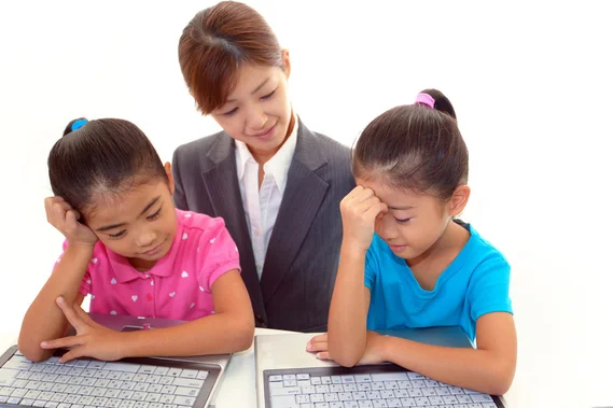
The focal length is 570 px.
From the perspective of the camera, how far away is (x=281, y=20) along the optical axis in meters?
2.15

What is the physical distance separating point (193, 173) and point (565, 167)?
138 centimetres

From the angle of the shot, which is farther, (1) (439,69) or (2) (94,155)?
(1) (439,69)

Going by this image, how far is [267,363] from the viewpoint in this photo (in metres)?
1.00

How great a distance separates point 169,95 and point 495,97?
1283 millimetres

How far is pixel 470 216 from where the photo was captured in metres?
2.27

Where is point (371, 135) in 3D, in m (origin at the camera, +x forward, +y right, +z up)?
(1.08, 0.12, 0.13)

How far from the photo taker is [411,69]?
2144 mm

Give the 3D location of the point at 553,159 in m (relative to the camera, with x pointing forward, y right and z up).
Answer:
(2.13, 0.92, 0.17)

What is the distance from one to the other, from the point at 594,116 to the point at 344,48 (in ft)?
3.07

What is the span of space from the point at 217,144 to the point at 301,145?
268 millimetres

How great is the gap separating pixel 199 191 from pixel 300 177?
0.32 metres

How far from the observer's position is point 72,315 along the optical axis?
1095 millimetres

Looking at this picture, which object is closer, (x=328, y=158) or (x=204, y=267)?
(x=204, y=267)

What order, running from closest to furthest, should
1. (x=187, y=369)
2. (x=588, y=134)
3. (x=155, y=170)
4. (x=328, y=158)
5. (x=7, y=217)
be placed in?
(x=187, y=369), (x=155, y=170), (x=328, y=158), (x=588, y=134), (x=7, y=217)

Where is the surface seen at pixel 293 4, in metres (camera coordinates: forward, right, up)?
(2.13, -0.05, 0.75)

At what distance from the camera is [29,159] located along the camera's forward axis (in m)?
2.35

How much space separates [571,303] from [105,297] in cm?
177

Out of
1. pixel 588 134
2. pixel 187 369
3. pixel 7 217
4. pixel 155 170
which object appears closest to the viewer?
pixel 187 369

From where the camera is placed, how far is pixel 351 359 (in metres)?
0.98

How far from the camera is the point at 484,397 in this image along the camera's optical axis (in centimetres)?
92

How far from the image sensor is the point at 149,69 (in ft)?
7.55

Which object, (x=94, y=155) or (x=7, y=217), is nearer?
(x=94, y=155)
